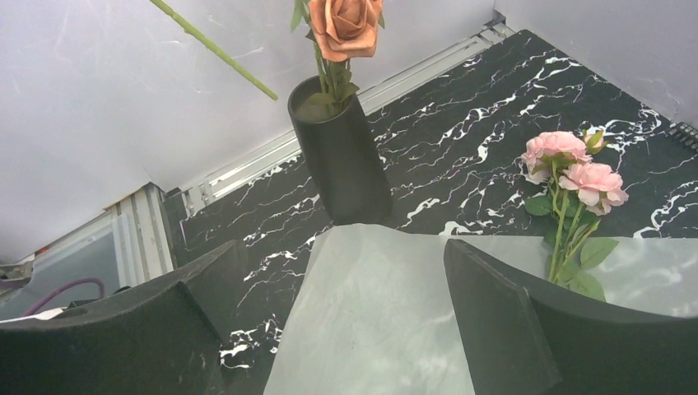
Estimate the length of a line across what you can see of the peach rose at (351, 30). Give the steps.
Physical size ≈ 4.5 cm
Edges: (313, 30), (377, 30)
Size in pixels = 377 - 313 = 64 px
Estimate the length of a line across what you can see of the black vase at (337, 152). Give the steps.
Physical size ≈ 8.1 cm
Edges: (306, 163), (373, 140)
Size in pixels = √((373 - 306)² + (163 - 140)²) = 71 px
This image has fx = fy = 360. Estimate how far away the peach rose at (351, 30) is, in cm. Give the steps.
Depth = focal length × physical size / size in pixels = 360 × 4.5 / 64 = 25.3 cm
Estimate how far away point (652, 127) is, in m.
0.497
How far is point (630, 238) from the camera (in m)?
0.427
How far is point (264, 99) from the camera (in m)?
0.628
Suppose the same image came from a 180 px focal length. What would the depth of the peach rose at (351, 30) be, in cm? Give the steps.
Depth = focal length × physical size / size in pixels = 180 × 4.5 / 64 = 12.7 cm
